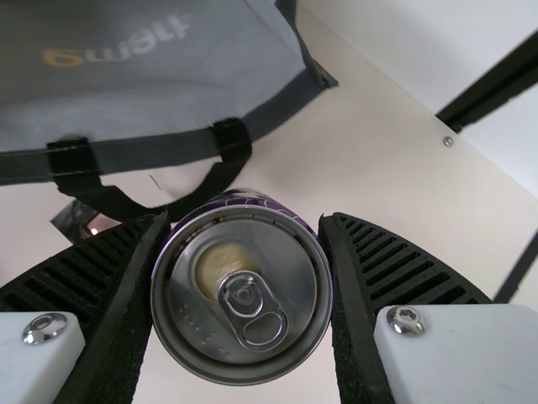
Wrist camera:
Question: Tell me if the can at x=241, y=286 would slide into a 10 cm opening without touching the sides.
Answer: yes

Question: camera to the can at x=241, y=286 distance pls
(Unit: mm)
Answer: about 95 mm

